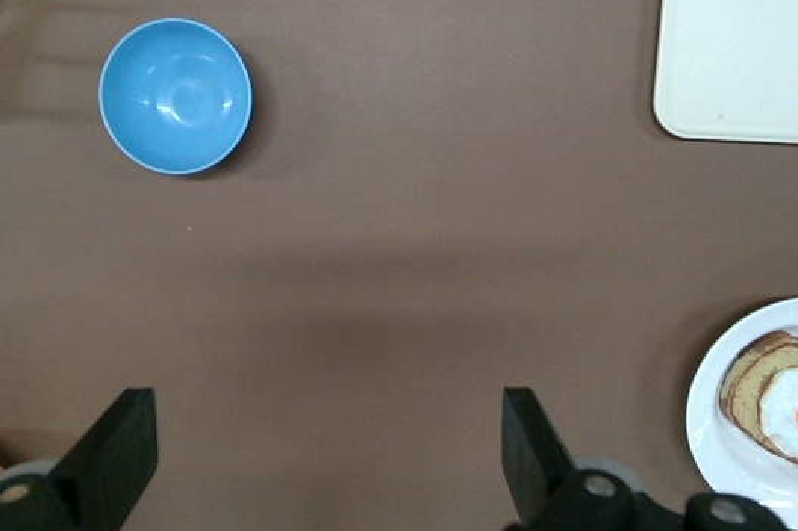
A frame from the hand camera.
Is there a glossy blue bowl in view?

Yes.

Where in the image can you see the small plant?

Not in the image.

